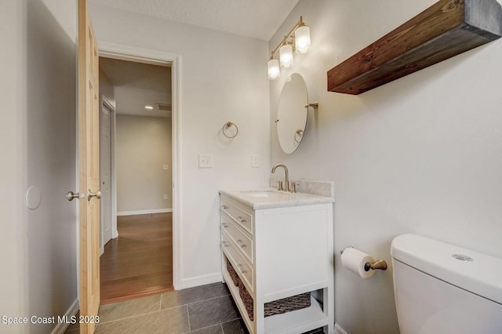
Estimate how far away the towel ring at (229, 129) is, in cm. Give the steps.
Edge pixels: (230, 121), (230, 138)
Actual size ≈ 17.2 cm
Size in the image = 138 − 121 = 17 px
Focal length ≈ 210 px
Distance from the camera = focal length × actual size ÷ size in the image = 210 × 17.2 ÷ 17 = 212.5 cm
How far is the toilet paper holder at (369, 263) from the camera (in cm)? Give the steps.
Edge pixels: (341, 251), (385, 269)
Actual size ≈ 23.5 cm
Size in the image = √((385 − 341)² + (269 − 251)²) = 48 px
Distance from the camera = focal length × actual size ÷ size in the image = 210 × 23.5 ÷ 48 = 102.8 cm
